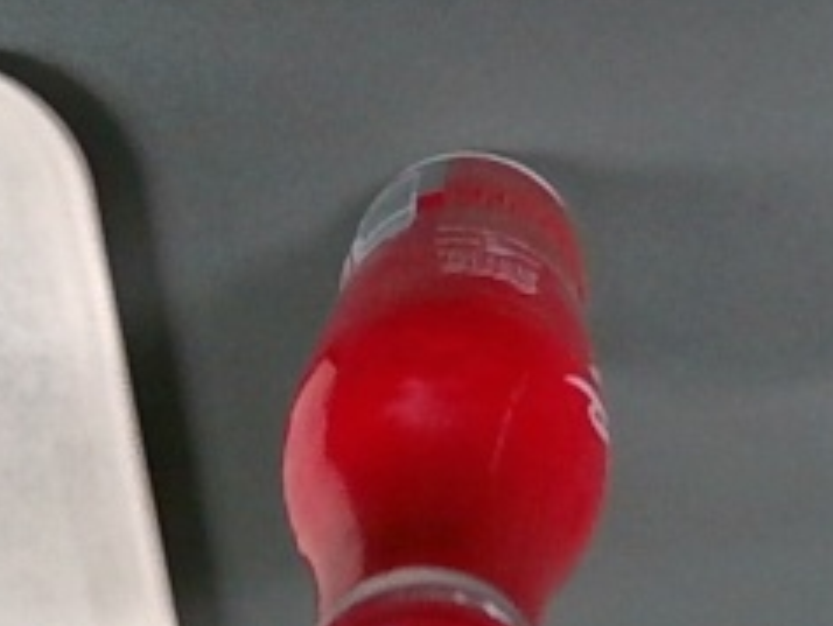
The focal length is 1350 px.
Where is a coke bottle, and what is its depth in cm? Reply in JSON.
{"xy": [446, 431], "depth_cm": 18.7}
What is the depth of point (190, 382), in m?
0.319
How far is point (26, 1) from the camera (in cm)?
29.4
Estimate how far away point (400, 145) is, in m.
0.307
